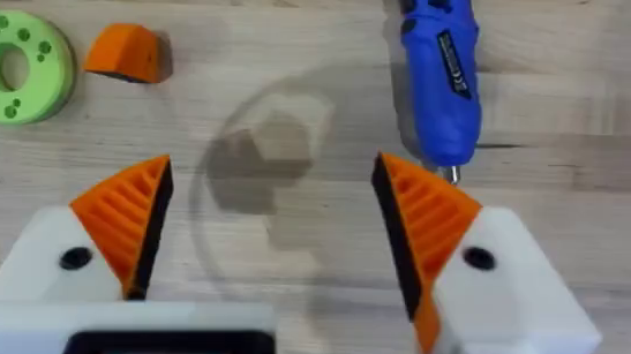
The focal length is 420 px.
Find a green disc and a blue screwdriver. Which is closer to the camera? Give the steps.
Green disc: at (14, 66), depth ≈ 34.6 cm
Blue screwdriver: at (436, 49), depth ≈ 29.6 cm
Compare the depths: 29.6 < 34.6
Closer to the camera: blue screwdriver
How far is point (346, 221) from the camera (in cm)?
34.8
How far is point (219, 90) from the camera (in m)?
0.34
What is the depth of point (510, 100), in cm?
33.7
